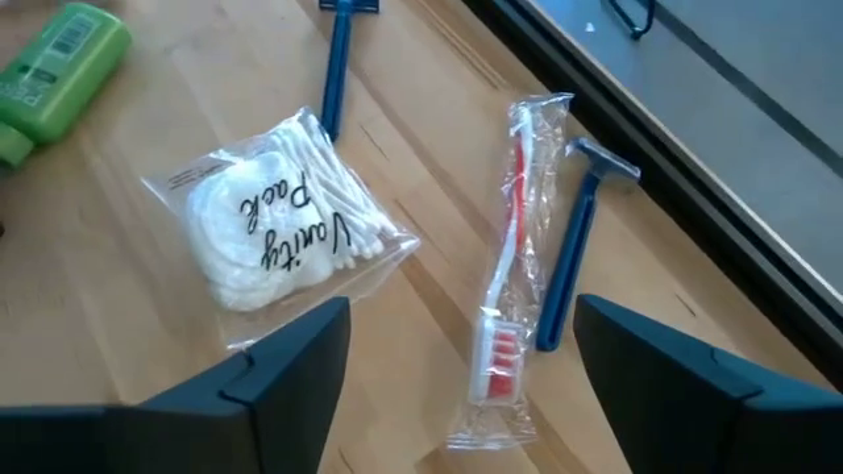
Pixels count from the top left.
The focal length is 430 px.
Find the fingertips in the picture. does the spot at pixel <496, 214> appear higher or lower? Higher.
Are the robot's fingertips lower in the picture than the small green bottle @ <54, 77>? Yes.
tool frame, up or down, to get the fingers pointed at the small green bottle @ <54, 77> Up.
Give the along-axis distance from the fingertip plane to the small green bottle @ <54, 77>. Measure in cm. Approx. 13.8 centimetres.
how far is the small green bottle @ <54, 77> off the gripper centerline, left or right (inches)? 8.1 inches to the left.
